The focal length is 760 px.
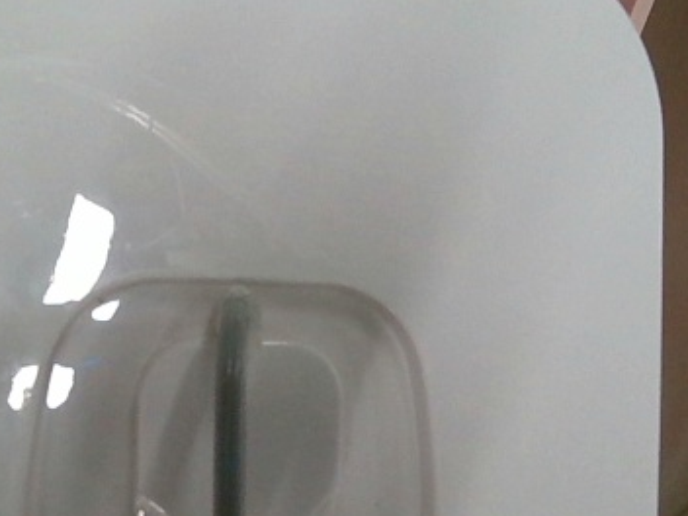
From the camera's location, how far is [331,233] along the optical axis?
19.4cm

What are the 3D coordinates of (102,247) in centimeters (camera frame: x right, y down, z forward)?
(-5.8, -0.3, 17.8)

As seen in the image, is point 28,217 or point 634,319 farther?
point 634,319

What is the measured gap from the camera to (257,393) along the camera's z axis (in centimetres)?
19.1

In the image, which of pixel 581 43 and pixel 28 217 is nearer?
pixel 28 217

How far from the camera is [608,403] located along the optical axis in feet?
0.674

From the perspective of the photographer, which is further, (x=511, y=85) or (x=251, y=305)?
(x=511, y=85)

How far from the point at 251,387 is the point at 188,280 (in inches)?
1.26

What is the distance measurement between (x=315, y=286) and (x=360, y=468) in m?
0.050

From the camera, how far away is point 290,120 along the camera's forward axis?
0.188 m

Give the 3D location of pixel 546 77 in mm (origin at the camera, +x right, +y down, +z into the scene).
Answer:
(51, -46, 204)

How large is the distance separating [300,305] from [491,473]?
6.8 centimetres

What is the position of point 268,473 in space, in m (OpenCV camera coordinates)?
(-0.020, 0.056, 0.192)

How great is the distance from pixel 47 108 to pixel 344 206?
0.245 feet

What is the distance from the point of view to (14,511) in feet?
0.563

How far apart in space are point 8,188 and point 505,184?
0.123 m

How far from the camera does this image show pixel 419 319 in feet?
0.661

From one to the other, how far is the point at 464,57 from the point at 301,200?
55mm

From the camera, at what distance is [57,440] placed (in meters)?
0.175

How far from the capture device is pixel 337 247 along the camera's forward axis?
19.5 centimetres

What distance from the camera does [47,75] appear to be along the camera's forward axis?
0.171 meters
